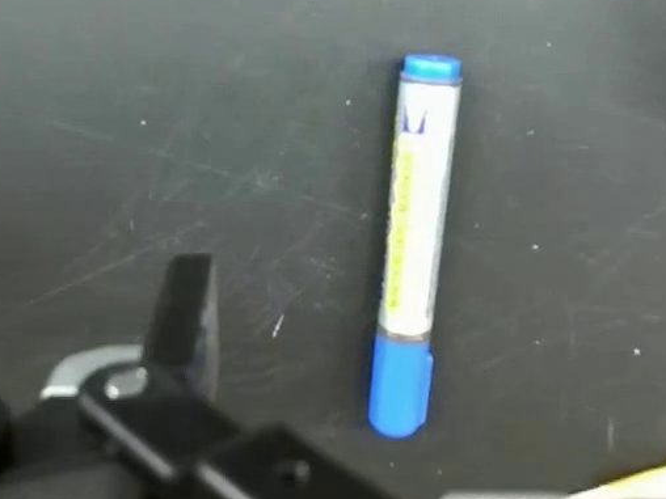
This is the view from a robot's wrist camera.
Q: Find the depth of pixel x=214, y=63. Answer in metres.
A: approx. 0.294 metres
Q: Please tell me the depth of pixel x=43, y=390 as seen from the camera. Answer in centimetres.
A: approx. 32.5 centimetres
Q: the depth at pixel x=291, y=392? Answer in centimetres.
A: approx. 33.8 centimetres
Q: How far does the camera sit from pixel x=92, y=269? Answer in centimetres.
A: approx. 31.4 centimetres
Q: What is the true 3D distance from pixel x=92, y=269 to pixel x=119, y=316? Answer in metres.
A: approx. 0.019 metres
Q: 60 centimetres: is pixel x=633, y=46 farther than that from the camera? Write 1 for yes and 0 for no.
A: 0
